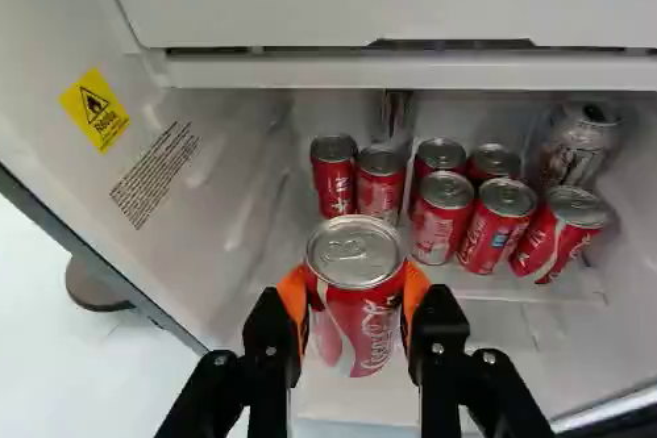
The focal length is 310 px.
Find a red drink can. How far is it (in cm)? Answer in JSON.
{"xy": [353, 254], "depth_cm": 14.3}
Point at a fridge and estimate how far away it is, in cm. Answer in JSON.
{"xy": [236, 28], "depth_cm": 15.9}
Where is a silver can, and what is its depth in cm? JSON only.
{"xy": [583, 129], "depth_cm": 29.6}
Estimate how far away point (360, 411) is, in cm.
60.3
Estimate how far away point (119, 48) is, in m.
0.165
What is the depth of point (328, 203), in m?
0.375
